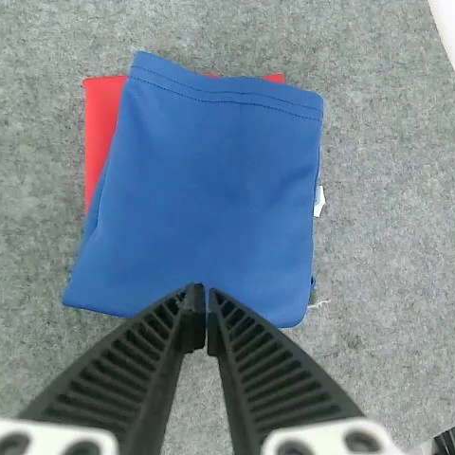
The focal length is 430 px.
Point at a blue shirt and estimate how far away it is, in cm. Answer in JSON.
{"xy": [207, 181], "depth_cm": 27.3}
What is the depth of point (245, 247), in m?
0.267
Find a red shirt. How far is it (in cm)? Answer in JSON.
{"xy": [102, 105], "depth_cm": 29.7}
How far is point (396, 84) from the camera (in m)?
0.403
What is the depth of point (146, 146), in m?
0.270
